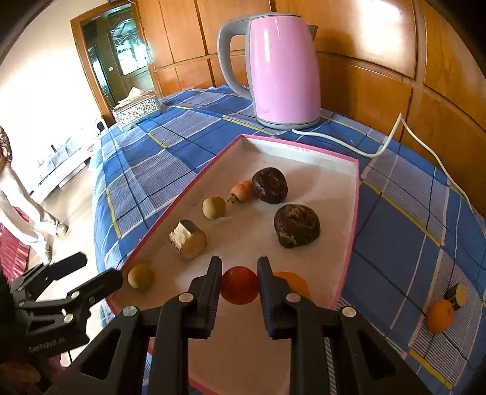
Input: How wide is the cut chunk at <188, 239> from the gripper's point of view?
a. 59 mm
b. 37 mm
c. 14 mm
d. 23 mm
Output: b
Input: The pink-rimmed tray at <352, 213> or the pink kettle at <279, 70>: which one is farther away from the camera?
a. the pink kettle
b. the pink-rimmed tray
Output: a
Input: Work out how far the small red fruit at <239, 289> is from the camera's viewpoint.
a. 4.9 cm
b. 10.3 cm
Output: b
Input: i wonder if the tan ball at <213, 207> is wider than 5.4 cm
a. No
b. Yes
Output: a
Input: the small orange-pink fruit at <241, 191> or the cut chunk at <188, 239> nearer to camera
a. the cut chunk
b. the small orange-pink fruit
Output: a
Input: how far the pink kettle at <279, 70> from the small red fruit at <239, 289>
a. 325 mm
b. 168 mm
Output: a
